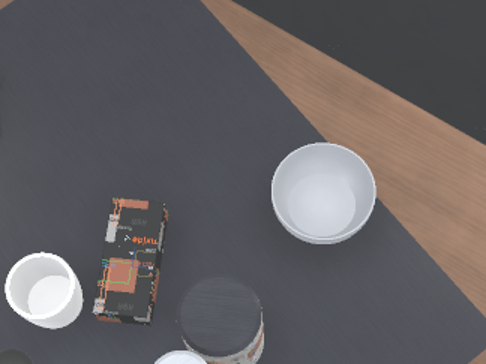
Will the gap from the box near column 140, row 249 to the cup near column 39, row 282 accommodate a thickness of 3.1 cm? No.
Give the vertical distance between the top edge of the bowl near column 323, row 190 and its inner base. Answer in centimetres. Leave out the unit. 3.7
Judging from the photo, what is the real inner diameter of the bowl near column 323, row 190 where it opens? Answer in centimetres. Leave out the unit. 9.9
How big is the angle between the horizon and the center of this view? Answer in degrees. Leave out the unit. 67
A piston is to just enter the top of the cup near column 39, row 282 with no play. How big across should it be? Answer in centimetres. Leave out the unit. 5.7
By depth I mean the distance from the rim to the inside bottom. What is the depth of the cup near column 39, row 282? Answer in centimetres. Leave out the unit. 5.1
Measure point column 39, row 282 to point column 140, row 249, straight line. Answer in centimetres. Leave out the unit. 10.9
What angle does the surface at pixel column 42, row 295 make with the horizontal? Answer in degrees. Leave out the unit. 0
